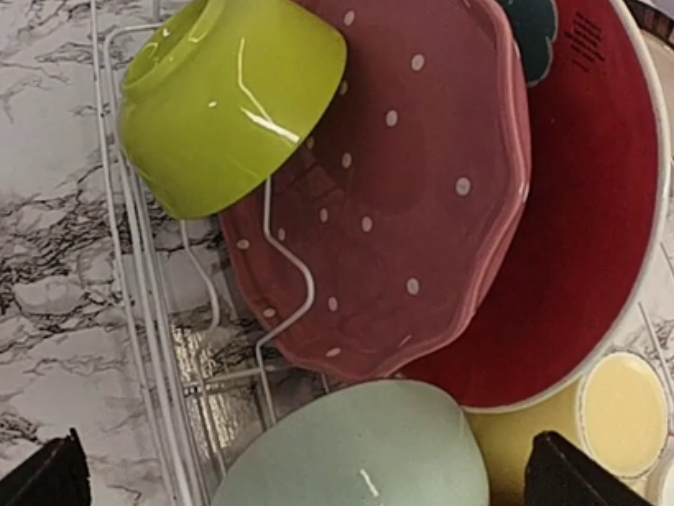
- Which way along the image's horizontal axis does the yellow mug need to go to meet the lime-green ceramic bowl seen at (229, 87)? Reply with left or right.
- Left.
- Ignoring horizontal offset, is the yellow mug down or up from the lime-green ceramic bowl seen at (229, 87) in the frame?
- Down.
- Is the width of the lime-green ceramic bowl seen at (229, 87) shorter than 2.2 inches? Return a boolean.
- False
